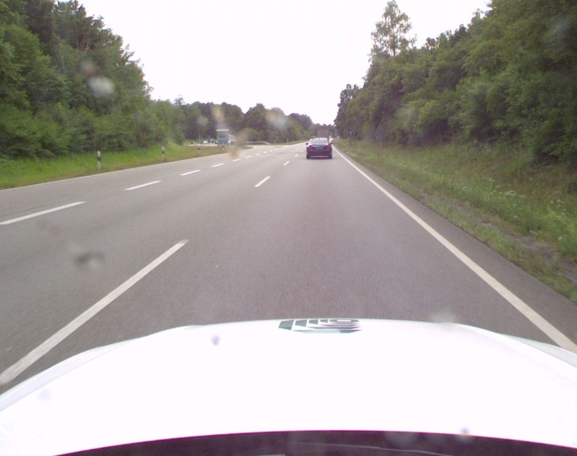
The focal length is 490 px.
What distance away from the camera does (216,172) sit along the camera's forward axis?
22.5m

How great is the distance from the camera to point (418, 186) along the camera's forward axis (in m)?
15.1

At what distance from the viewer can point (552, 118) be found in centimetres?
1334

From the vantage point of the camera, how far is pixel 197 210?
1064cm

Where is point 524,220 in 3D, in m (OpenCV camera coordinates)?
(4.04, -0.14, 8.33)

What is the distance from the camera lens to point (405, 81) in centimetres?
3910

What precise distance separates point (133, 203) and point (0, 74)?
18.6 metres

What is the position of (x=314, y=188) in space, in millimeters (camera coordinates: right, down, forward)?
(798, -1198, 14665)

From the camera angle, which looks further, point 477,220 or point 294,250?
point 477,220

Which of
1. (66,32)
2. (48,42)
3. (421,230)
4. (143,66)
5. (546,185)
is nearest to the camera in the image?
(421,230)

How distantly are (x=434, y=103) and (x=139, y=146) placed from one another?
2536 cm

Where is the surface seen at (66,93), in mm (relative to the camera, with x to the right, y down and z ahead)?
(-15431, -9240, 33658)

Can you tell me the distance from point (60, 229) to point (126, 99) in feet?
133

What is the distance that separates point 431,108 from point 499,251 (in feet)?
81.2

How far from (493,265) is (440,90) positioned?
27.5 metres

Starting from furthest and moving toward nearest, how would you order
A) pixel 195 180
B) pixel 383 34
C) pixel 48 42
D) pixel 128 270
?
pixel 383 34, pixel 48 42, pixel 195 180, pixel 128 270

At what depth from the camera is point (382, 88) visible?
4560 centimetres

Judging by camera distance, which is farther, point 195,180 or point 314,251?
point 195,180

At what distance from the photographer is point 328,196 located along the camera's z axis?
40.8 ft

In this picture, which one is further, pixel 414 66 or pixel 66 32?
pixel 66 32

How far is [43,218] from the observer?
10068 millimetres

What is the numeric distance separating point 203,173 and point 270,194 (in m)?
9.44

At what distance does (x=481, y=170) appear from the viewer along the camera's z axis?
17059 mm
